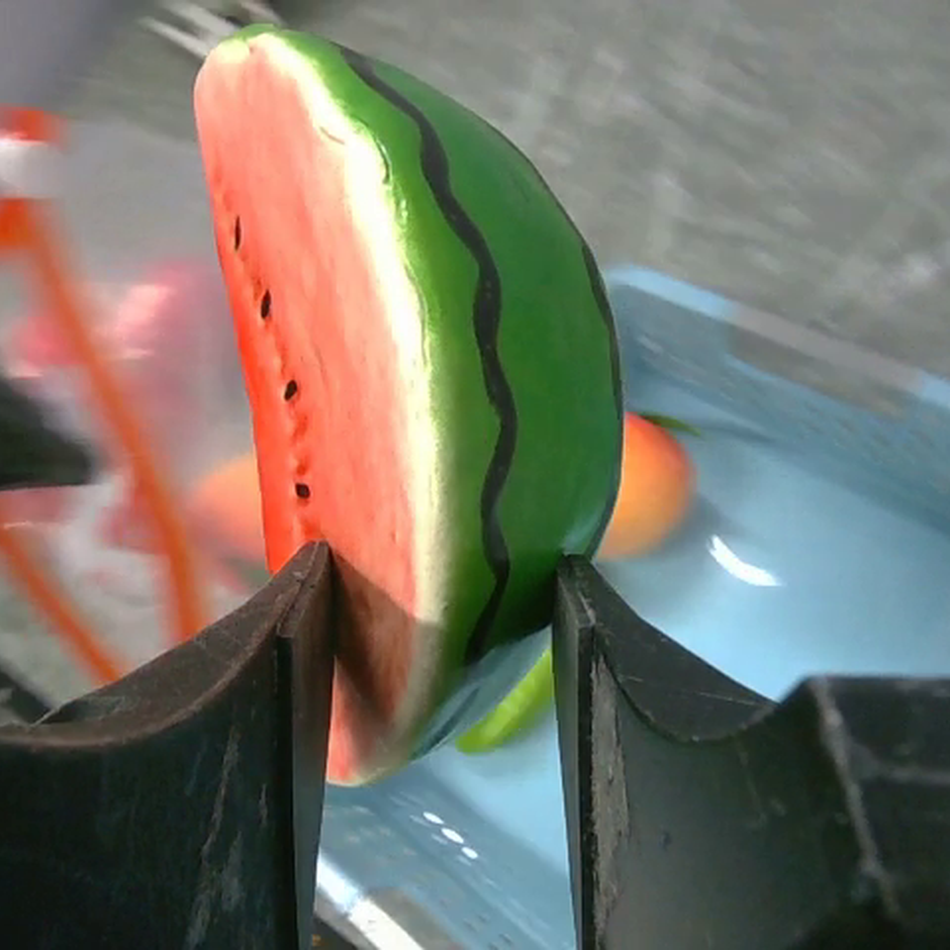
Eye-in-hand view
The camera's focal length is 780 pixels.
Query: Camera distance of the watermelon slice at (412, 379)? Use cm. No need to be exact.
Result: 11 centimetres
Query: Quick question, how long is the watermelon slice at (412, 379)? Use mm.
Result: 110 millimetres
